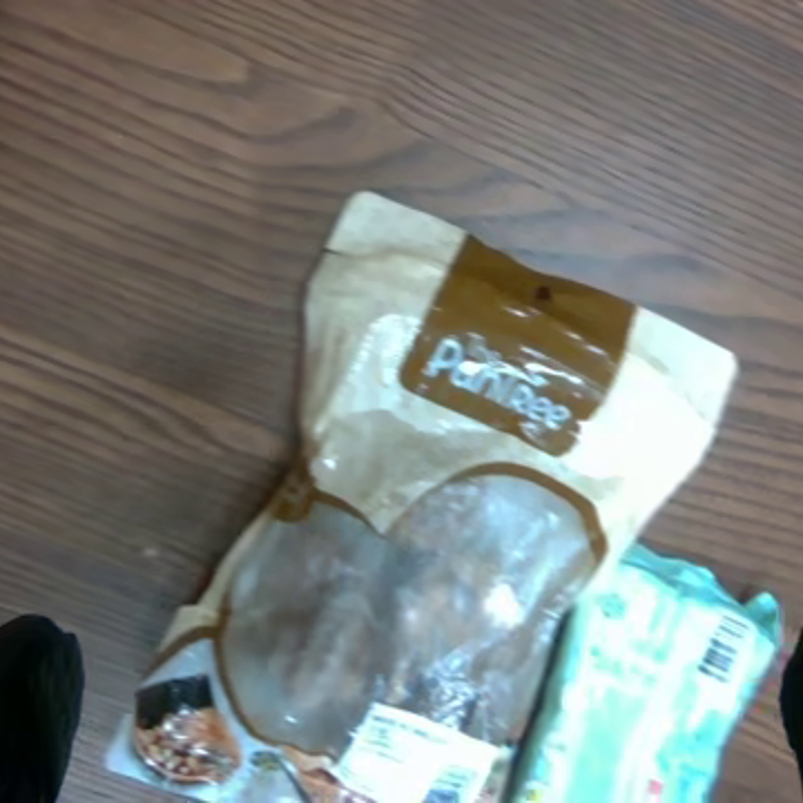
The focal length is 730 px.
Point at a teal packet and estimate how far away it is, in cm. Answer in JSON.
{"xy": [643, 692], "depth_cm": 27.0}
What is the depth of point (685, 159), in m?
0.281
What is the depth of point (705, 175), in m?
0.282
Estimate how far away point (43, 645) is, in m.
0.091
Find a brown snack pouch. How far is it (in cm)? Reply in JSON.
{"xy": [453, 502], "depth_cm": 24.6}
